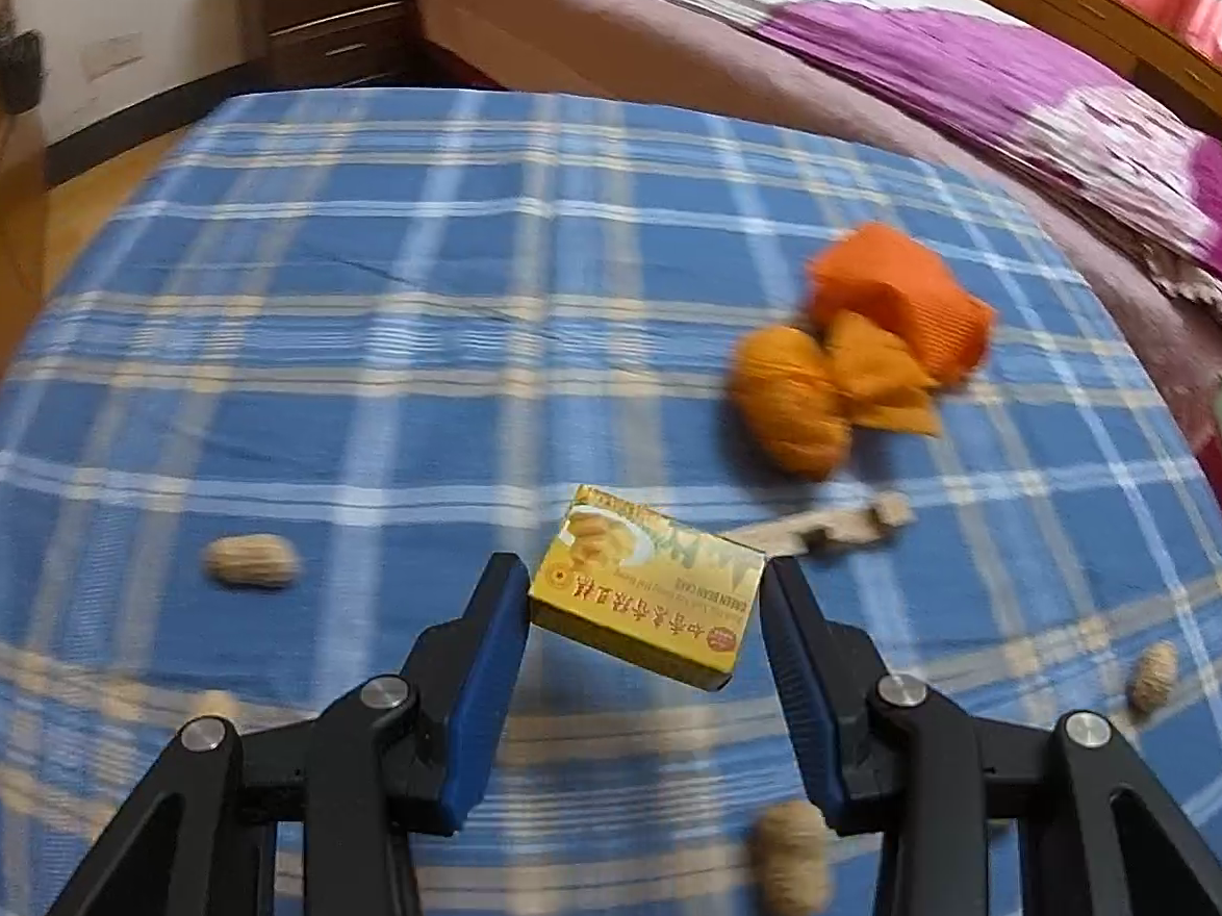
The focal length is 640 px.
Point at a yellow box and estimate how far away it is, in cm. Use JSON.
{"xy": [650, 599], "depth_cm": 11.3}
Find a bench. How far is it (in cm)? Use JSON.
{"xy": [348, 302], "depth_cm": 22.0}
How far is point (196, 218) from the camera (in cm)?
23.9
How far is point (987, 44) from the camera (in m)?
1.106
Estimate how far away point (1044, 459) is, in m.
0.231
